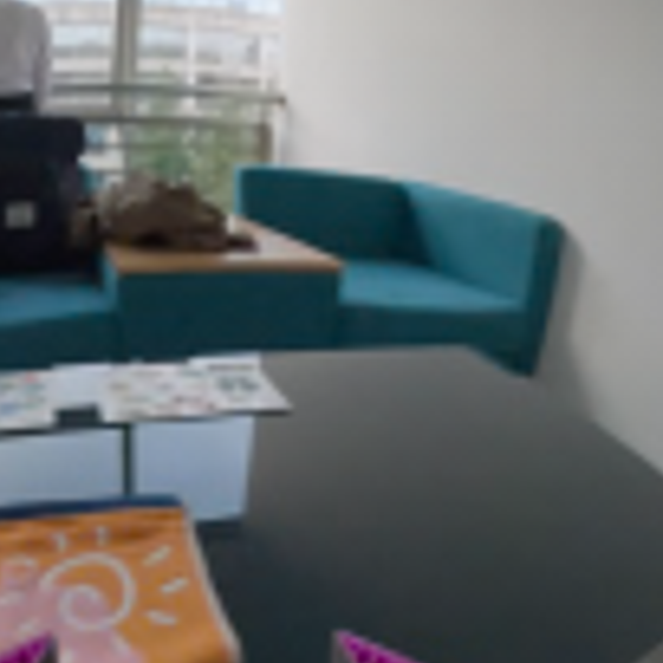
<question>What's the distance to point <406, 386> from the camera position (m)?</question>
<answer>0.757 m</answer>
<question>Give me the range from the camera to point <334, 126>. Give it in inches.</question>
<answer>98.8 in</answer>
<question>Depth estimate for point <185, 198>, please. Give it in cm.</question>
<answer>111.2 cm</answer>
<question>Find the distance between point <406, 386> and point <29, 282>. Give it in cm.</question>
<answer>88.5 cm</answer>
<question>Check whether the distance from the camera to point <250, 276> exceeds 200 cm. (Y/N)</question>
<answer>N</answer>
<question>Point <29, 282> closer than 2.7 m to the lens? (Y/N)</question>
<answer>Y</answer>
